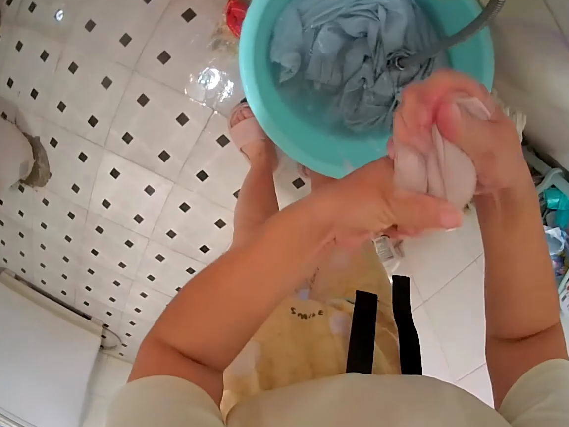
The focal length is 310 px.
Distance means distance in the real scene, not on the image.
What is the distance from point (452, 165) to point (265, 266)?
0.167 metres

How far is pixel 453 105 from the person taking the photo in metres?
0.159

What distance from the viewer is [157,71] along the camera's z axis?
0.801 meters

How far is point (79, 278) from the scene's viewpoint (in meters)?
1.246

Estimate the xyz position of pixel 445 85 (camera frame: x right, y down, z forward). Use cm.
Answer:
(10.1, -8.6, 16.4)

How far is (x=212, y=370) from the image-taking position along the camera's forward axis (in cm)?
25.8

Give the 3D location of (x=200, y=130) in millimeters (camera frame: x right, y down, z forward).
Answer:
(-264, -266, 918)

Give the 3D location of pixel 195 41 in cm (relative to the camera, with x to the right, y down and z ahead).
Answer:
(-25.9, -50.4, 75.6)

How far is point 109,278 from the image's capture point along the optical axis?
1.253m

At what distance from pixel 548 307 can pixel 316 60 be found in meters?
0.458

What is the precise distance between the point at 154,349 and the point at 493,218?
320mm

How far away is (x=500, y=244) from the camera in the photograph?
22.2 centimetres

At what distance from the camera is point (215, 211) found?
3.636ft

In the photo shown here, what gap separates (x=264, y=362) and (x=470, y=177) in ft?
1.070

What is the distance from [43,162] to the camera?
90.2 centimetres

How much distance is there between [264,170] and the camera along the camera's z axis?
85.0cm
